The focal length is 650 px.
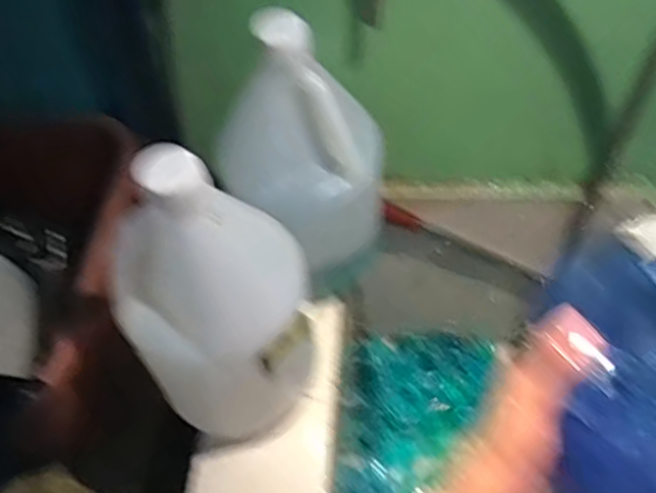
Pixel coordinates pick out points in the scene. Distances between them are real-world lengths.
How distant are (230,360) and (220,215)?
115 mm

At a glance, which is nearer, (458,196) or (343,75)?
(343,75)

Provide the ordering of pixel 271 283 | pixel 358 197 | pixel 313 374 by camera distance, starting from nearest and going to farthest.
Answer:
1. pixel 271 283
2. pixel 358 197
3. pixel 313 374

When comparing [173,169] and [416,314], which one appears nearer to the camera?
[173,169]

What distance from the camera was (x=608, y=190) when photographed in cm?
76.3

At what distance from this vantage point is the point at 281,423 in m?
0.620

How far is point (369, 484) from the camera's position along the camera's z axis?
92.7cm

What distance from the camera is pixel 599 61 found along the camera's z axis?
2.048 feet

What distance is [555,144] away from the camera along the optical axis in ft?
2.406

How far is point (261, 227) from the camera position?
1.650 feet

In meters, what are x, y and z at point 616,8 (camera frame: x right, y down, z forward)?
(0.247, -0.203, 0.558)

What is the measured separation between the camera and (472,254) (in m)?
0.873

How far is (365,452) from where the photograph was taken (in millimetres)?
948

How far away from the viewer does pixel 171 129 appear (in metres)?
0.674

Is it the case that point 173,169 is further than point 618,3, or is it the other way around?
point 618,3

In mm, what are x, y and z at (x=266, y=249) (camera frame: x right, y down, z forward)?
(-47, 2, 503)

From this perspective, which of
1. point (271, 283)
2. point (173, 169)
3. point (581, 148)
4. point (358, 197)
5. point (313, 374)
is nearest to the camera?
point (173, 169)

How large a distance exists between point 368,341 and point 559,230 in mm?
369

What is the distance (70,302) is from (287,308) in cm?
19.6

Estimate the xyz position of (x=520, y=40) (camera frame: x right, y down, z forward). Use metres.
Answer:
(0.185, -0.199, 0.629)

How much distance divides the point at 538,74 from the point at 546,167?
14.1 cm

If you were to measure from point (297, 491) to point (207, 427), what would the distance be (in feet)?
0.330

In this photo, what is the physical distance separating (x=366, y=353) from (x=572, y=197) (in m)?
0.416
